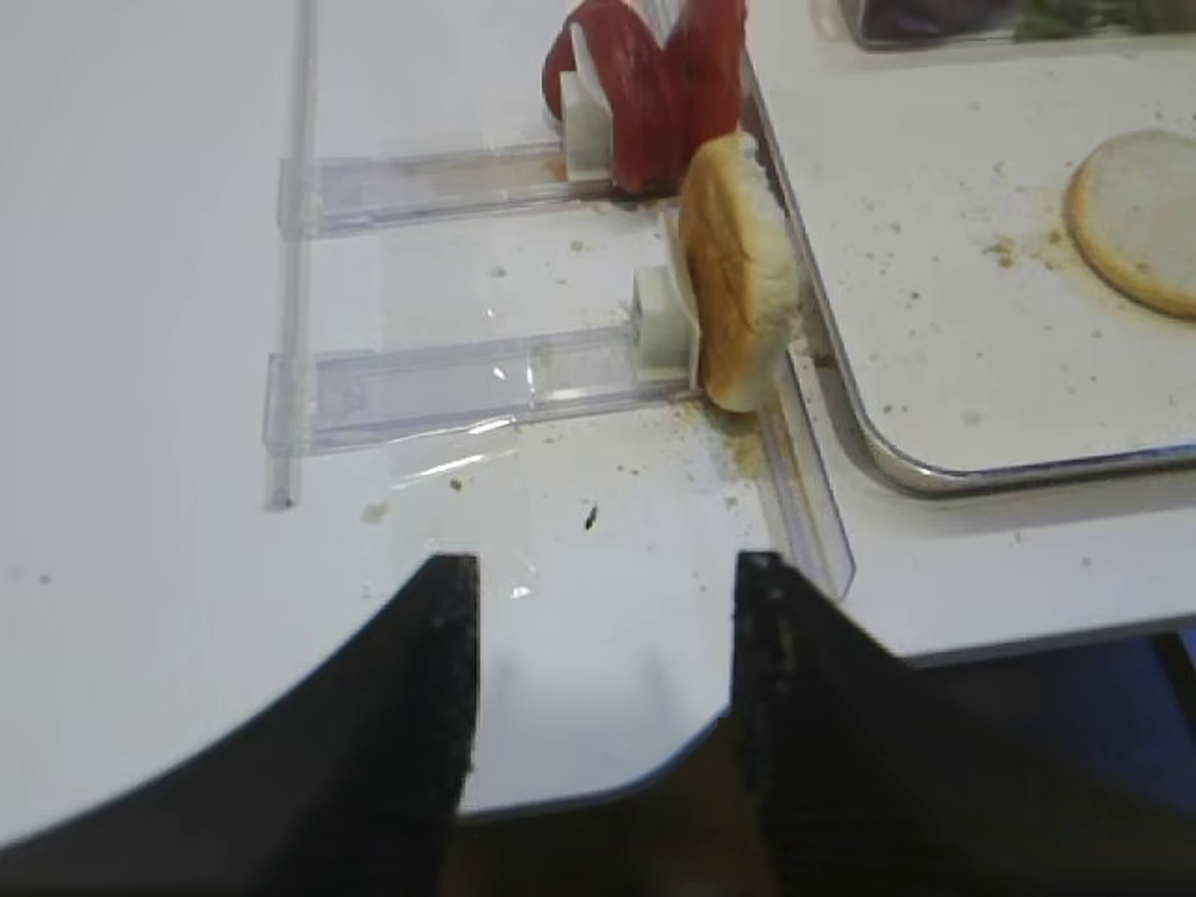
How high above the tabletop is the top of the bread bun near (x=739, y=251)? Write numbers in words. nine centimetres
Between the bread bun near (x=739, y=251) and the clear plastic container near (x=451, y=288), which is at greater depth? the clear plastic container
